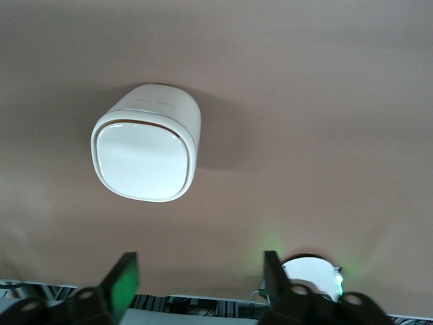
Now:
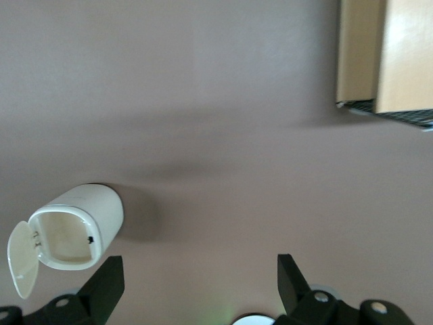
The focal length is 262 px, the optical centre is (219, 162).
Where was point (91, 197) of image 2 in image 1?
[178, 105]
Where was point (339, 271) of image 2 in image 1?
[417, 225]
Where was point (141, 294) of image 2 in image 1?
[192, 224]
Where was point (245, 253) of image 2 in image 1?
[329, 196]
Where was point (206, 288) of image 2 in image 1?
[269, 226]
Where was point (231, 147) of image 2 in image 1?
[373, 64]
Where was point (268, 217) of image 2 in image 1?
[375, 161]
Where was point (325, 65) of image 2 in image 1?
out of view
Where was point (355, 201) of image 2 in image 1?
out of view
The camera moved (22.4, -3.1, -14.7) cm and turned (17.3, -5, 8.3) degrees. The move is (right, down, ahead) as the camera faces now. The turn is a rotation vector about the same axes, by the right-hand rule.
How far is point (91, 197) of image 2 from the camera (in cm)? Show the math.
Same point in image 1: (178, 105)
Lens distortion: small
Corrected for the turn = (178, 105) rotated by (-17.3, 5, -8.3) degrees = (200, 190)
Disparity in x = 200 - 91 = 109 px
Pixels from centre = 200 - 219 = -19 px
Depth = (focal length * move right - pixels from centre * move ahead) / disparity = (262 * 22.4 - (-19) * (-14.7)) / 109 = (5868.8 - 279.3) / 109 = 5589.5 / 109 = 51.3 cm
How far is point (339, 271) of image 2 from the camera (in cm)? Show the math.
Same point in image 1: (417, 225)
Lens distortion: small
Corrected for the turn = (417, 225) rotated by (-17.3, 5, -8.3) degrees = (498, 288)
Disparity in x = 498 - 339 = 159 px
Pixels from centre = 498 - 219 = 279 px
Depth = (focal length * move right - pixels from centre * move ahead) / disparity = (262 * 22.4 - 279 * (-14.7)) / 159 = (5868.8 - (-4101.3)) / 159 = 9970.1 / 159 = 62.7 cm
